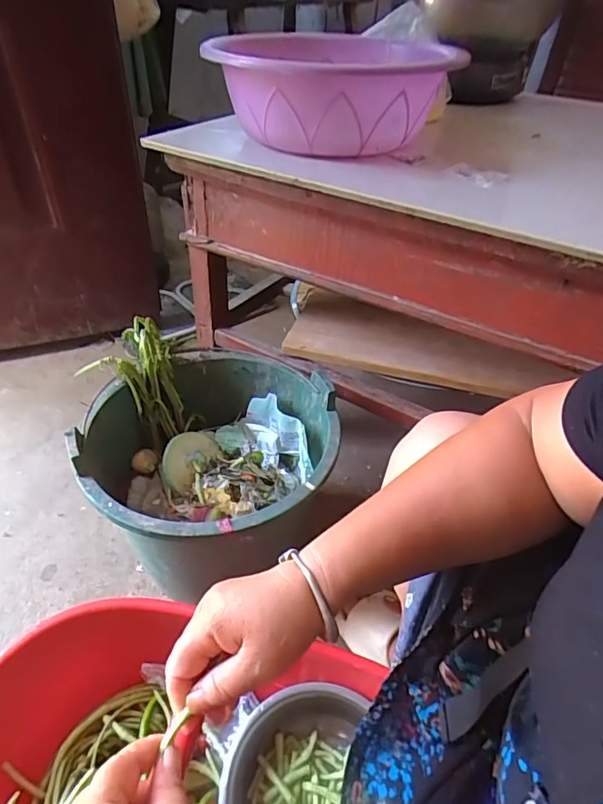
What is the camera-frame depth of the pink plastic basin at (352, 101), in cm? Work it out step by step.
Opposite edges: (199, 54), (469, 63)
Real size across the line of sight ≈ 38.7 cm
Apparent size = √((469 − 199)² + (63 − 54)²) = 270 px
Focal length ≈ 490 px
Depth = focal length × real size ÷ apparent size = 490 × 38.7 ÷ 270 = 70.2 cm
